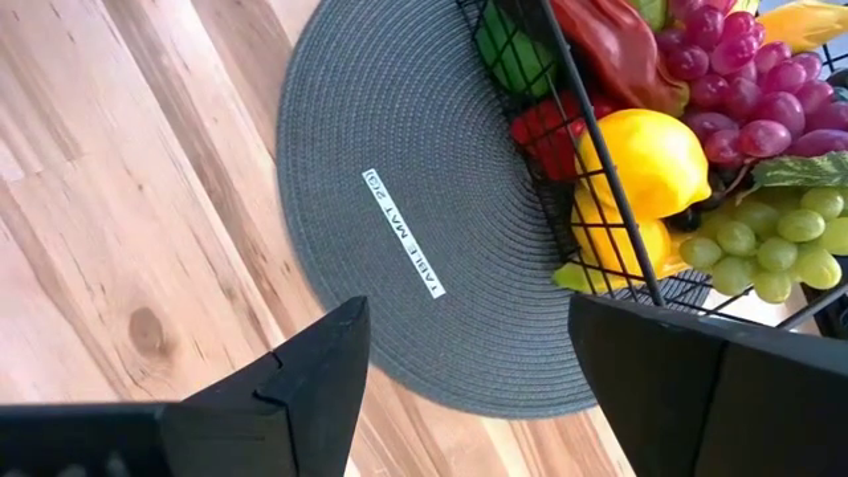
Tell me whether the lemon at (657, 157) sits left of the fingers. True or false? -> False.
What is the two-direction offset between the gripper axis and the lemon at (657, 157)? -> Shift 9.9cm to the right and 2.0cm up.
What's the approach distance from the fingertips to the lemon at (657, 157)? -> Looks like 11.4cm.
